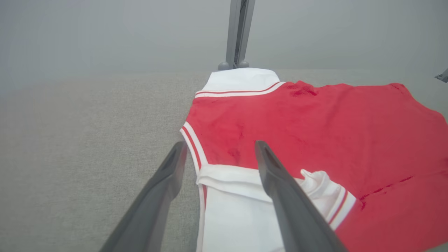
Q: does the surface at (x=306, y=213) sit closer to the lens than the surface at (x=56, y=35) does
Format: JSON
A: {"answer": true}
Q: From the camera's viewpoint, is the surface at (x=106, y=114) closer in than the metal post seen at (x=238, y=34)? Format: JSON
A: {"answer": true}
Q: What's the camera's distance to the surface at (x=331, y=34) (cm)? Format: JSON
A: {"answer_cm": 59.0}
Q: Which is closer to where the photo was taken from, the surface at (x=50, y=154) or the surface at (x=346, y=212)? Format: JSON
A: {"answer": "surface at (x=346, y=212)"}
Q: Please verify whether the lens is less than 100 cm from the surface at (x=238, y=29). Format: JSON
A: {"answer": true}
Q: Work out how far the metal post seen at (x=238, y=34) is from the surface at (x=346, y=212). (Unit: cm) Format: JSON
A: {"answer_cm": 58.0}
